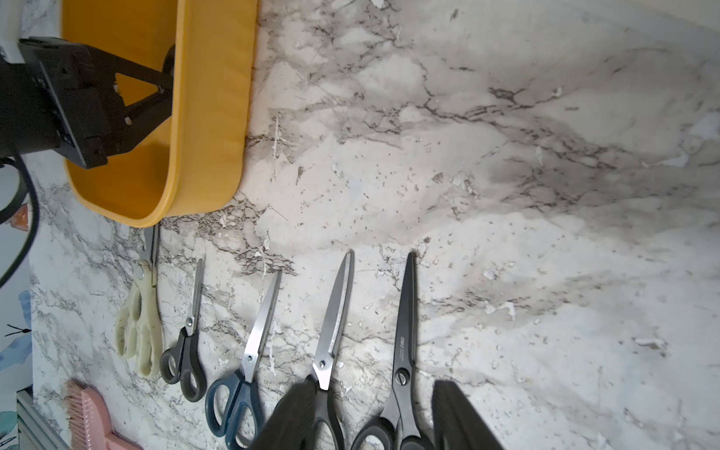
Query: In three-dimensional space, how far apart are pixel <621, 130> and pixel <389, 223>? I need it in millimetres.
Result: Close to 124 mm.
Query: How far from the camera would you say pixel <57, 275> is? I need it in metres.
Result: Pixel <57, 275> sits about 0.438 m away.
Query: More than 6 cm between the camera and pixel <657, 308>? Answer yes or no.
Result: Yes
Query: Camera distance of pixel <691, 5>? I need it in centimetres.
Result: That's 11.3 cm.
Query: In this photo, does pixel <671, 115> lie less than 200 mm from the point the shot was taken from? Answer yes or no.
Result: Yes
